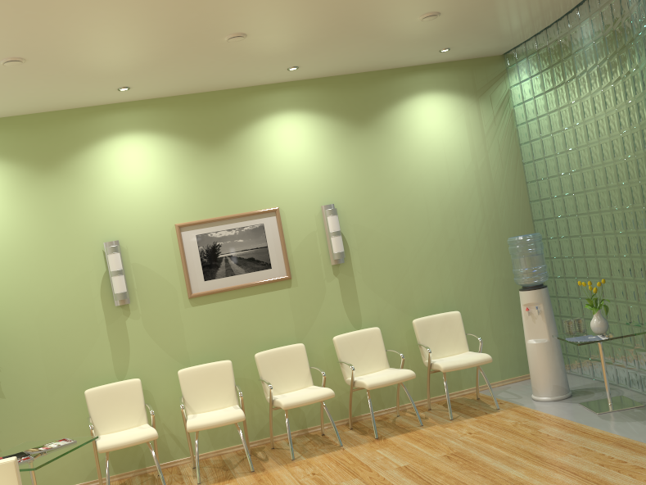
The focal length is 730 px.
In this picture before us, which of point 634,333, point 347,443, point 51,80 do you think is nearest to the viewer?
point 51,80

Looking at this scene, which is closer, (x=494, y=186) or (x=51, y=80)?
(x=51, y=80)

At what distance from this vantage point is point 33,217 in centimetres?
629

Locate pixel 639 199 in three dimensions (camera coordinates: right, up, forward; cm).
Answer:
(246, 33, 582)

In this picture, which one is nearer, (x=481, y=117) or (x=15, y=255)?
(x=15, y=255)

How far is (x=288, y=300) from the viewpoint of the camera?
6911 mm

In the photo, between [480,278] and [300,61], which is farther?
[480,278]

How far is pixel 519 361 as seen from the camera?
24.9ft

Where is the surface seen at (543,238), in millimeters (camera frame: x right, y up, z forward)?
(2247, 35, 7556)

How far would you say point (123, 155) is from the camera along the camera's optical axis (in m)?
6.54

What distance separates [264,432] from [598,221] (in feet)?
11.8

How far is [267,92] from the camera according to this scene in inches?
274

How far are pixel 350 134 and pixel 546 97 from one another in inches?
74.3

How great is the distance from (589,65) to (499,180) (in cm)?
164

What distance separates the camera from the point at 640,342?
6.22 m

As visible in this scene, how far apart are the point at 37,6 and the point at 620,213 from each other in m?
4.74

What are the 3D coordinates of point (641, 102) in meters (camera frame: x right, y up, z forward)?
(2.32, 1.02, 5.46)

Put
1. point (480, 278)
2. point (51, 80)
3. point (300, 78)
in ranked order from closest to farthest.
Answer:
point (51, 80)
point (300, 78)
point (480, 278)

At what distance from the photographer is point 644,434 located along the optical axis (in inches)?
209

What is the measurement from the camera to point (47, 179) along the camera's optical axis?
20.8ft

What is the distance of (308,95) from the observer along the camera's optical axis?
23.2 feet

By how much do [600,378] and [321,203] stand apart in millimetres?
3127

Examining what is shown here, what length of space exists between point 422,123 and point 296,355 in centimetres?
265
